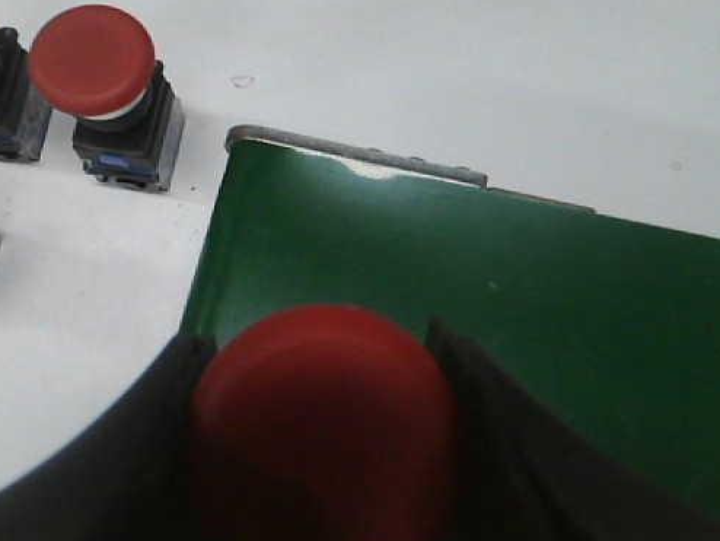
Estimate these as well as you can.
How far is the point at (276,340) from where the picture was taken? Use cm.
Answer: 10.0 centimetres.
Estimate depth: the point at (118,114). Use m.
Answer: 0.223 metres.
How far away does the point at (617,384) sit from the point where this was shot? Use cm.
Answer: 20.7 centimetres.
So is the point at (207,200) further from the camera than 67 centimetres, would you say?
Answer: No.
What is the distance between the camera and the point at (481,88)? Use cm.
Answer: 30.3 centimetres.
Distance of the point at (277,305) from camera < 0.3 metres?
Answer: Yes.
